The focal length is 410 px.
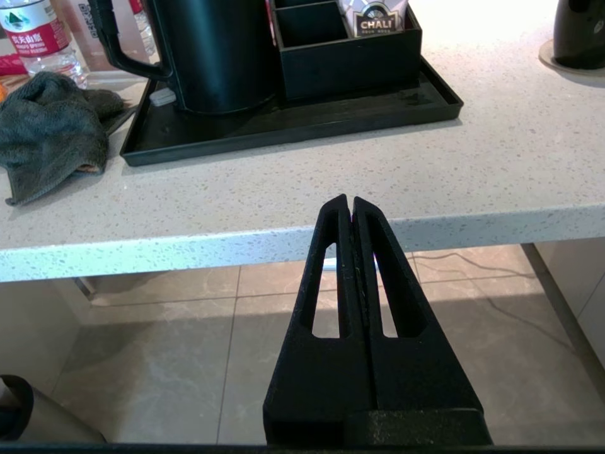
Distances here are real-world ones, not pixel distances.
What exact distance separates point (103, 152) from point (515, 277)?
1250 mm

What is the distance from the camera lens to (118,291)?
144.6 centimetres

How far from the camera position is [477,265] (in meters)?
1.33

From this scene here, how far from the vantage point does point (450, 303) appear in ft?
4.09

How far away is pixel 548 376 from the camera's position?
3.480 feet

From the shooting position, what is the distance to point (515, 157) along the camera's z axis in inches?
14.82

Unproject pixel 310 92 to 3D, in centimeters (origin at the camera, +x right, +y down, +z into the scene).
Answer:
(0.8, -16.1, 48.9)

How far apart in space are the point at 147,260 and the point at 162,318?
42.30 inches

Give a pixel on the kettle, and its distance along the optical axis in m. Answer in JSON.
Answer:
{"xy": [220, 56], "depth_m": 0.440}

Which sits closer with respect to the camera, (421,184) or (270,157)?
(421,184)

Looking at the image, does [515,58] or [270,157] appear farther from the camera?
[515,58]

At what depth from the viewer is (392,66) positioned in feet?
1.58

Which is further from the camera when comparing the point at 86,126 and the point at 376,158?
the point at 86,126

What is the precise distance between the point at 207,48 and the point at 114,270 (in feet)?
0.81

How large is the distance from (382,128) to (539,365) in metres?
0.98

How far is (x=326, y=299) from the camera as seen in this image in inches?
51.54

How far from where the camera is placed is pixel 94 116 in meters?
0.46

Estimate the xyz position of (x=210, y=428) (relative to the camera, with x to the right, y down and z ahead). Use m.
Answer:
(-0.247, 0.536, 1.082)
